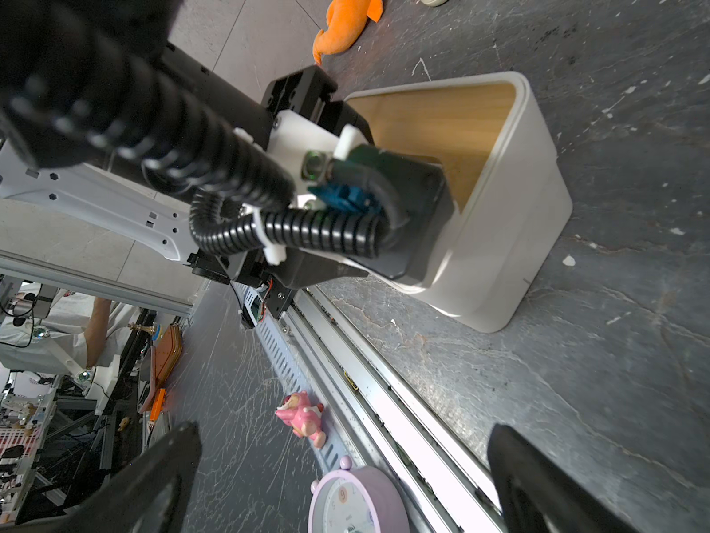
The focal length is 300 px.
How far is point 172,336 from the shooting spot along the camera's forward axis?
2.380ft

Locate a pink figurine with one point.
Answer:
[301, 418]

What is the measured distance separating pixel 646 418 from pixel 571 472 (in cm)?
5.0

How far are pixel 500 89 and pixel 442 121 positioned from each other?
0.113ft

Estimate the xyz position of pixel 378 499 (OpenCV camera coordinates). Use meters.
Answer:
(0.017, 0.166, 0.228)

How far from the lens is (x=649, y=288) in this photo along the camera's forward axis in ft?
0.611

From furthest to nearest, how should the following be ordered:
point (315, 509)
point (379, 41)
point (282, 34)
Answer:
point (282, 34)
point (379, 41)
point (315, 509)

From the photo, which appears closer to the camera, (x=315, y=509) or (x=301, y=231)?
(x=301, y=231)

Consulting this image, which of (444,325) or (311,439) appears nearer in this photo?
(444,325)

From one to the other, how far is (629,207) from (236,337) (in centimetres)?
54.6

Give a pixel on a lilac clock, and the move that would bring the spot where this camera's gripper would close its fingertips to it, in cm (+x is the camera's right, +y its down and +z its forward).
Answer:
[352,503], offset (-0.1, 13.2, 15.2)

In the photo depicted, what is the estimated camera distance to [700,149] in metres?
0.191

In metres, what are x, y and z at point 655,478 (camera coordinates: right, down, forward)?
(0.159, 0.104, 0.162)

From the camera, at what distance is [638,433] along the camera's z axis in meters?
0.171

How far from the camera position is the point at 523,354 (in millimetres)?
220

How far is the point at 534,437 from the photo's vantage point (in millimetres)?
201

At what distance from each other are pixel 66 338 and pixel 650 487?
4.564 feet

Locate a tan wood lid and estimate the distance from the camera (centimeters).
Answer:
(439, 123), 18.8 centimeters

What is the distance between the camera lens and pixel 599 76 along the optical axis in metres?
0.246

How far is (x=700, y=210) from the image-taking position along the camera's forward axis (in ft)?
0.600
